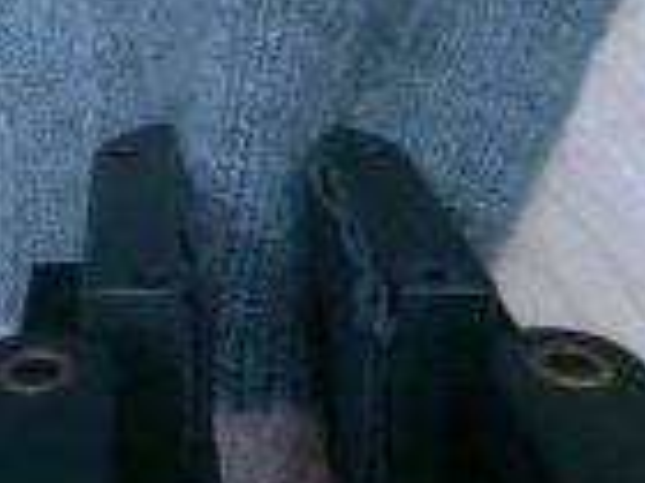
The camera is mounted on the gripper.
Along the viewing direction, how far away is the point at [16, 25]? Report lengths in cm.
10.5 centimetres
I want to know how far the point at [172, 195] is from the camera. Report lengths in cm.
8.6 centimetres
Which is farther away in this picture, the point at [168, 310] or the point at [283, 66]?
the point at [283, 66]
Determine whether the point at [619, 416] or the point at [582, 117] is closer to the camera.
the point at [619, 416]
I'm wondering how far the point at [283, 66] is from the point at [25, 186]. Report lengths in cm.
3.4 centimetres
